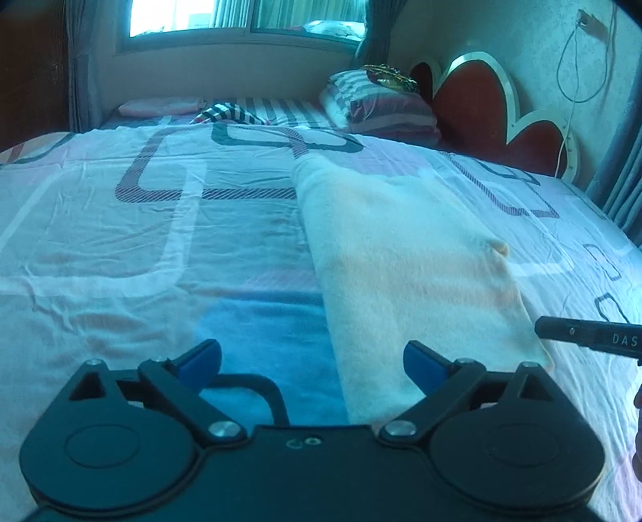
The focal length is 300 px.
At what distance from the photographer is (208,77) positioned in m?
1.506

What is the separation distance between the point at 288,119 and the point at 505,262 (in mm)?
1412

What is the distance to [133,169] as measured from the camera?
1.068ft

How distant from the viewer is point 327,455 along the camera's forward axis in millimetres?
54

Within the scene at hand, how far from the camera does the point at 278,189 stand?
0.332 m

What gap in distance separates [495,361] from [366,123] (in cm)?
137.1

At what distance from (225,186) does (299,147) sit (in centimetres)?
16.8

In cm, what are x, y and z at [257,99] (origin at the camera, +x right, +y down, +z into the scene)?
(-35.8, -108.1, 163.2)

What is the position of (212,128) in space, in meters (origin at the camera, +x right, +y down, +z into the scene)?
(-0.174, -0.245, 0.450)

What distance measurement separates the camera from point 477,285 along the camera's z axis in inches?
8.83

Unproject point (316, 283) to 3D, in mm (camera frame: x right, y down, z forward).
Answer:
(2, 8, 234)

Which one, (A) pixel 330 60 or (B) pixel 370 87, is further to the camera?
(A) pixel 330 60

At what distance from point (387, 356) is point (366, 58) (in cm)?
204.0

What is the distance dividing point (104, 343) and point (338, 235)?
183mm

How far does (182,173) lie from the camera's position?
33.2cm

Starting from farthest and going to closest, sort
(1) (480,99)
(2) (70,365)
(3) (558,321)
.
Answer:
(1) (480,99)
(3) (558,321)
(2) (70,365)

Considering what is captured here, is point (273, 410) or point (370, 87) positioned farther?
point (370, 87)

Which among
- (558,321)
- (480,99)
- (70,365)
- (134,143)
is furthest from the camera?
(480,99)

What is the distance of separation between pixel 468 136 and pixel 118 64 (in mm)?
2131

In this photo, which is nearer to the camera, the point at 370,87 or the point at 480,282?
the point at 480,282

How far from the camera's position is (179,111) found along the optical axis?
1329 mm

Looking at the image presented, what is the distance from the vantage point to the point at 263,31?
1433 mm

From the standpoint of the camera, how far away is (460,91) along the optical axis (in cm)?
129.4
